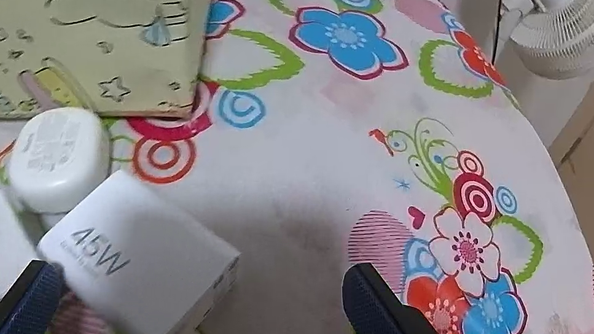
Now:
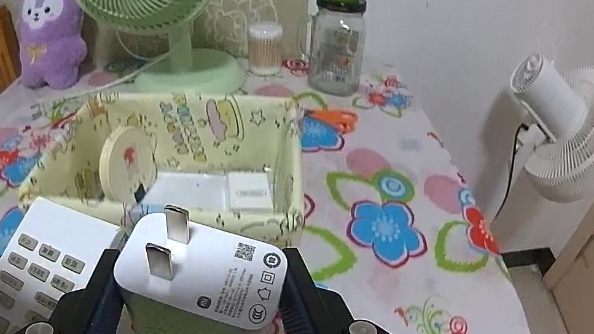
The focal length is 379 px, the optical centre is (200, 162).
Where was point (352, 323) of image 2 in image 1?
on the gripper
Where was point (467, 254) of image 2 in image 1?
[464, 77]
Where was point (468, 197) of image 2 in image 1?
[454, 21]
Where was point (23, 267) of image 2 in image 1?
moved
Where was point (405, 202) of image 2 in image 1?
[370, 14]
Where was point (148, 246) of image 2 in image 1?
moved
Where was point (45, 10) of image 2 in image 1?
out of view
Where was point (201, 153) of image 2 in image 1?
out of view
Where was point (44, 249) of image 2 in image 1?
moved
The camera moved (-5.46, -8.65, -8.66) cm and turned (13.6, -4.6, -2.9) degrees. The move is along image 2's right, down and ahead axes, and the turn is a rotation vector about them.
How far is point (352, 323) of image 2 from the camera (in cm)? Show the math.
In image 1: it moves with the camera, so can't triangulate
Estimated depth ≈ 7.7 cm
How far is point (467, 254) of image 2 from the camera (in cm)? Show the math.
In image 1: (464, 77)
Lens distortion: too large to triangulate
Estimated depth ≈ 28.5 cm
